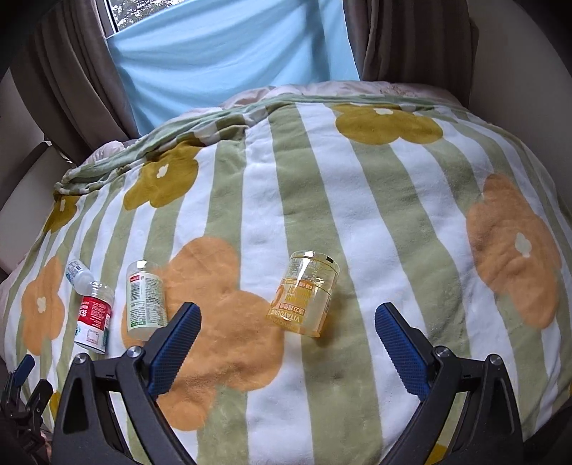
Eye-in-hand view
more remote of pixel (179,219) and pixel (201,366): pixel (179,219)
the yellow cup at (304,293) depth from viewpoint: 211 mm
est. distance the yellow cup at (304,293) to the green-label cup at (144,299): 213 mm
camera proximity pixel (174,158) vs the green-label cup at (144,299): the green-label cup at (144,299)
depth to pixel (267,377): 214 mm
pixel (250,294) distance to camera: 277 mm
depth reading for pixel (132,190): 481 mm
